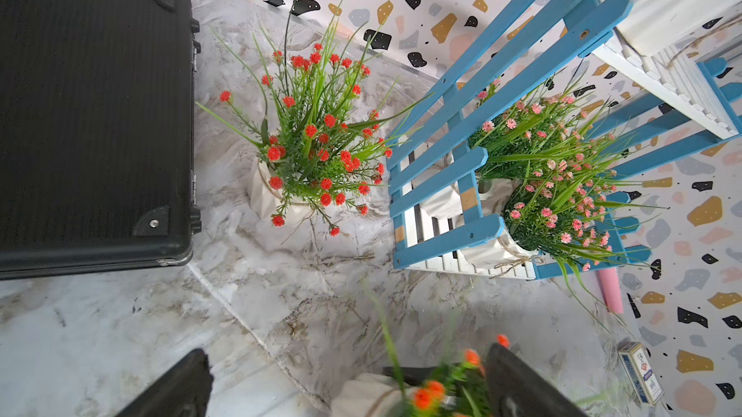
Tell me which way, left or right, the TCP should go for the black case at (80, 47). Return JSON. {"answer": "left"}
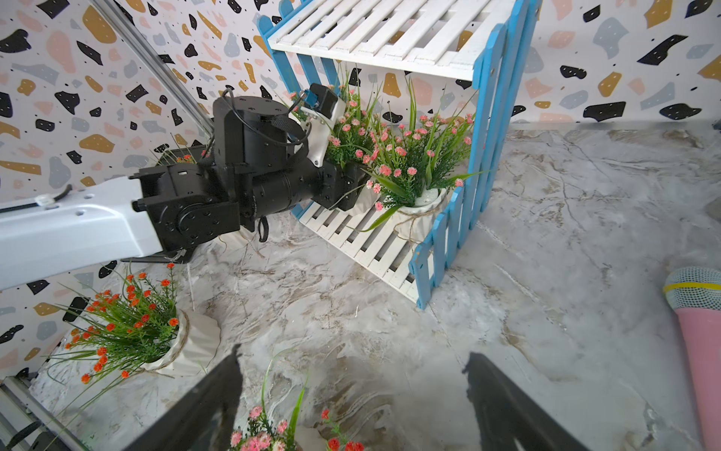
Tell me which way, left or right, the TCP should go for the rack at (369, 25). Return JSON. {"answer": "right"}
